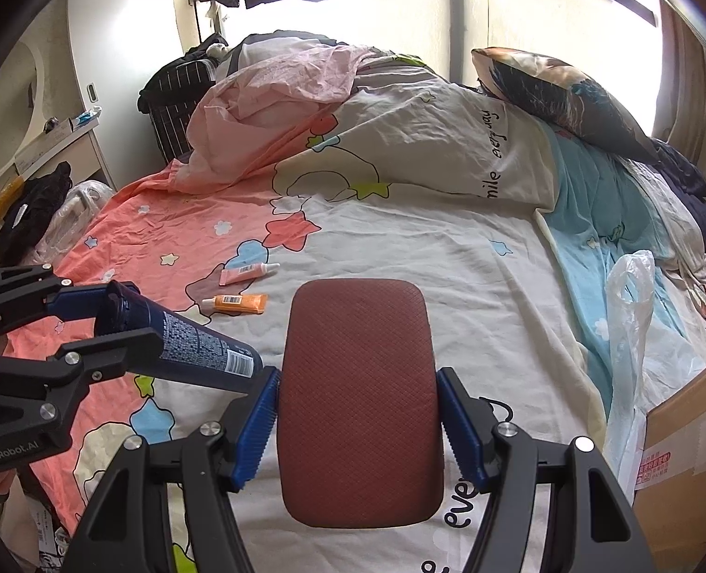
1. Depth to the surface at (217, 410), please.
8.3 in
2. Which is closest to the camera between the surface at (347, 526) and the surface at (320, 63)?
the surface at (347, 526)
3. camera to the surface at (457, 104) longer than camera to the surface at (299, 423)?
yes
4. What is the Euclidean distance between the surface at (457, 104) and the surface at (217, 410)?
19.9 in
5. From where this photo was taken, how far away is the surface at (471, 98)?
15.1 in
